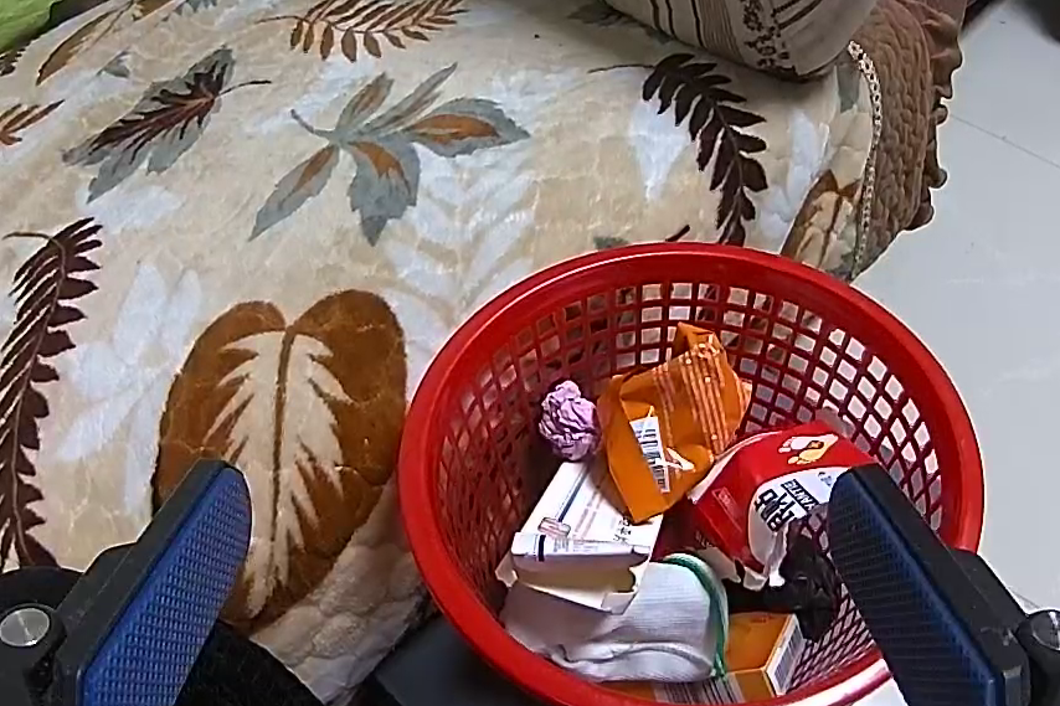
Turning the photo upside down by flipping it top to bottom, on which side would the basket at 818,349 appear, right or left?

right

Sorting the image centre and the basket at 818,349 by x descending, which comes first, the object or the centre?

the object

